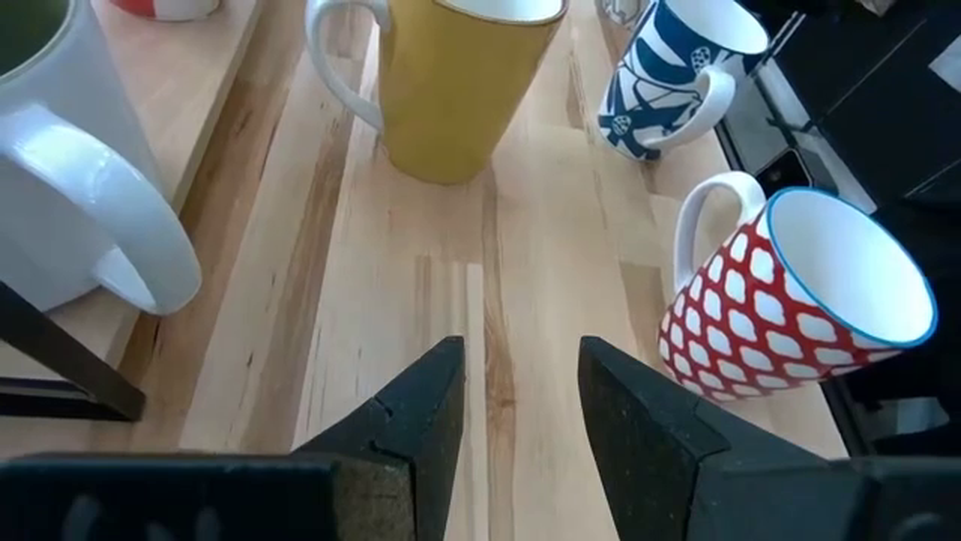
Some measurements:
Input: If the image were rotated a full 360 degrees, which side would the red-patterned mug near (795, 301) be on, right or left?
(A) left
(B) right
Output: B
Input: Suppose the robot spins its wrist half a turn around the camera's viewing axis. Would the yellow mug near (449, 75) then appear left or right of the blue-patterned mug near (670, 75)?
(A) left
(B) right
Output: B
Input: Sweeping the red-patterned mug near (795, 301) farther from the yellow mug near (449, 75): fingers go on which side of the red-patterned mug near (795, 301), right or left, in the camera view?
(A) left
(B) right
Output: A
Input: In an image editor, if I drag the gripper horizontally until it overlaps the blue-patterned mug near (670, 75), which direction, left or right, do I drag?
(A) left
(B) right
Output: B
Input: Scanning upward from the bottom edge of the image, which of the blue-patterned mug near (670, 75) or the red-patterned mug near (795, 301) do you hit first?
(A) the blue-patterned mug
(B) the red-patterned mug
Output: B
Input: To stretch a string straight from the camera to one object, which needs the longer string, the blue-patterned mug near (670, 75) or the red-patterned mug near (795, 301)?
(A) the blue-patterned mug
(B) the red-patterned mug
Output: A
